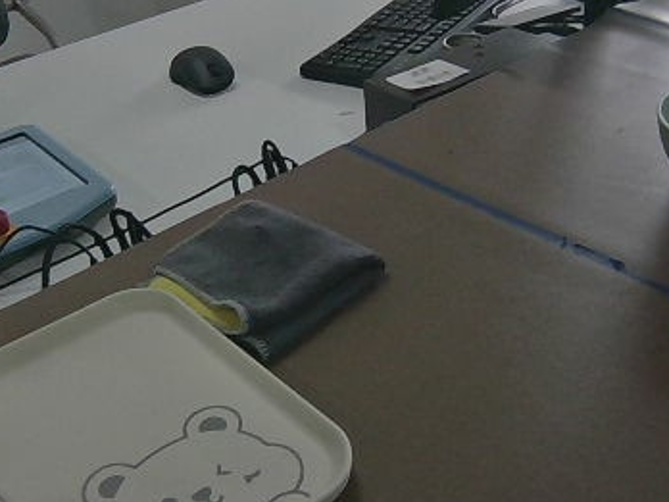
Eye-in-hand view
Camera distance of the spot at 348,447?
46.2 centimetres
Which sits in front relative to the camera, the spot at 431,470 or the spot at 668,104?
the spot at 431,470
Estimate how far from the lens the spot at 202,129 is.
105.0 centimetres
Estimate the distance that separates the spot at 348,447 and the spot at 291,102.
69.7 centimetres
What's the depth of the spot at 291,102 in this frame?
109.7 centimetres
